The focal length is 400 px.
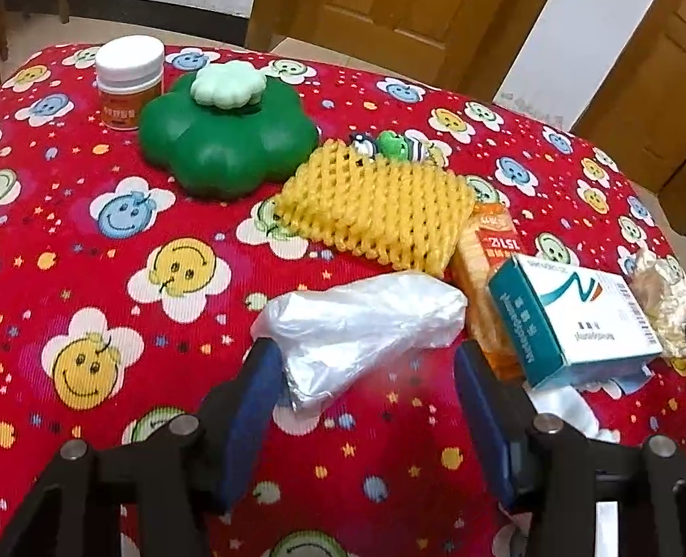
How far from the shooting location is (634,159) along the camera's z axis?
155.6 cm

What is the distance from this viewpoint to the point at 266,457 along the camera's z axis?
0.399ft

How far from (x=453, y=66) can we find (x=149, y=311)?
5.413 feet

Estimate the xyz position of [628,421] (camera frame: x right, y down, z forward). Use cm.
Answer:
(14.4, 7.8, 15.8)

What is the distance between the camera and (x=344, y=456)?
5.03 inches

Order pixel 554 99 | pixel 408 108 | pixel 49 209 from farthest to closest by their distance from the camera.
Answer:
pixel 554 99 > pixel 408 108 > pixel 49 209

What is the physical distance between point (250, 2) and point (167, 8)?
37.9 centimetres

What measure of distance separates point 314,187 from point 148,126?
89 mm

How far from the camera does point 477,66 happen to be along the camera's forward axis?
4.318 ft

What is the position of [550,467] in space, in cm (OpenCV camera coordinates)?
(3.7, 3.6, 6.1)

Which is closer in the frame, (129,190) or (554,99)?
(129,190)

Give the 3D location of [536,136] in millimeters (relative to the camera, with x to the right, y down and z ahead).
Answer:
(170, -124, 308)

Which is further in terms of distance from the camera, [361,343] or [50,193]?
[50,193]

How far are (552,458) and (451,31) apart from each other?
1.659 metres

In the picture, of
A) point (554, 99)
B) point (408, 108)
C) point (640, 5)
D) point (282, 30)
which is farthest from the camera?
point (282, 30)

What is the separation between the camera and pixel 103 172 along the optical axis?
0.169 m

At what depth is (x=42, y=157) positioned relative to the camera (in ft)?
0.533

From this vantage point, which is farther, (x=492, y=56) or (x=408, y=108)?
(x=492, y=56)

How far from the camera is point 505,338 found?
0.484 ft

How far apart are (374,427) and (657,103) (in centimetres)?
202.4

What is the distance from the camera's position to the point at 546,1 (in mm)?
972

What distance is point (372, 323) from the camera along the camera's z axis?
0.389ft

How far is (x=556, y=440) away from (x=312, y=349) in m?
0.071
